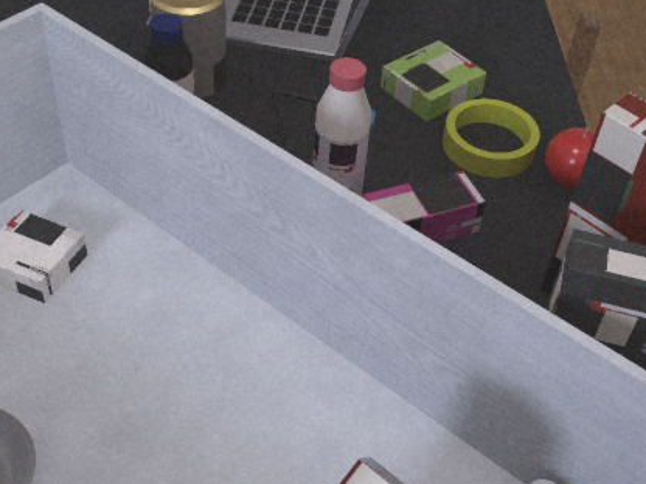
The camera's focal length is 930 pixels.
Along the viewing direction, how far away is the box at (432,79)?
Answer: Approx. 97.0 cm
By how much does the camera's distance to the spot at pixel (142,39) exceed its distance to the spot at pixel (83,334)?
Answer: Approx. 28.6 cm
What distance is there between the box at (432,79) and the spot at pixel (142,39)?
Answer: Approx. 32.6 cm
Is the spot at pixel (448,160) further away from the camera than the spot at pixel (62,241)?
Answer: Yes
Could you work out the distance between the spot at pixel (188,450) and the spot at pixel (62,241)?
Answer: Approx. 21.6 cm
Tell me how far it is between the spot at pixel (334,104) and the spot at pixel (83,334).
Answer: Approx. 27.9 cm
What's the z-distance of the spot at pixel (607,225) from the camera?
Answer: Approx. 72.2 cm
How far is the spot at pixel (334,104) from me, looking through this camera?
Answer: Approx. 78.4 cm
